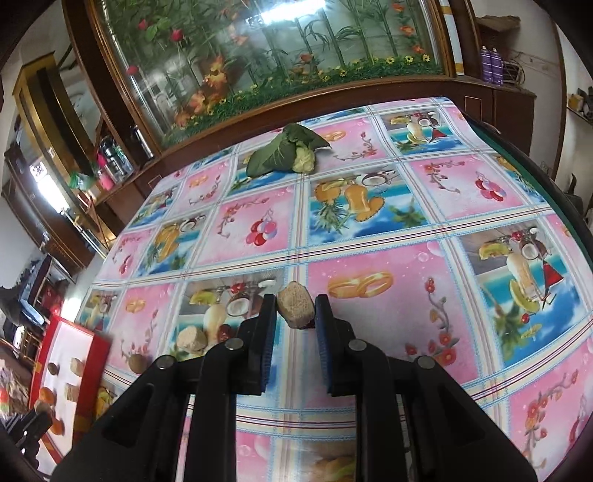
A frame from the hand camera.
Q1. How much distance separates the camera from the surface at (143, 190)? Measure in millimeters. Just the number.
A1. 1234

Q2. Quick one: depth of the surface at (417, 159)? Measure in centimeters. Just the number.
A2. 27.3

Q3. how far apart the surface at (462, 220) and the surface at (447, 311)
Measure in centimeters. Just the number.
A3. 10.3

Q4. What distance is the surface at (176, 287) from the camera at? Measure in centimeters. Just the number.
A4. 24.9

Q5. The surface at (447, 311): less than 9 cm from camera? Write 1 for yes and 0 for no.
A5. 0

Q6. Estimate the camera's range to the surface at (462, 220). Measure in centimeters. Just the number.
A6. 18.2

